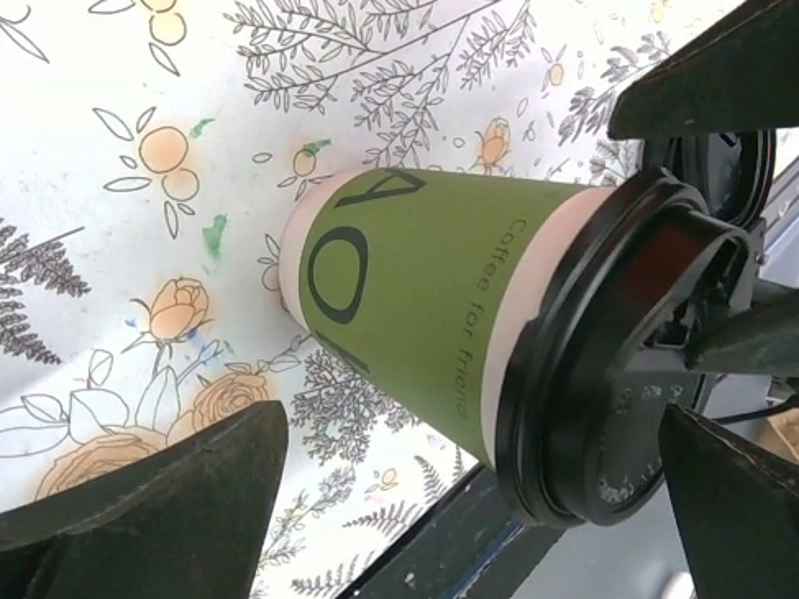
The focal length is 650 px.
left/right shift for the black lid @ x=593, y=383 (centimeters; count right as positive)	+2.3
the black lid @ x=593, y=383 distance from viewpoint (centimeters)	12.4
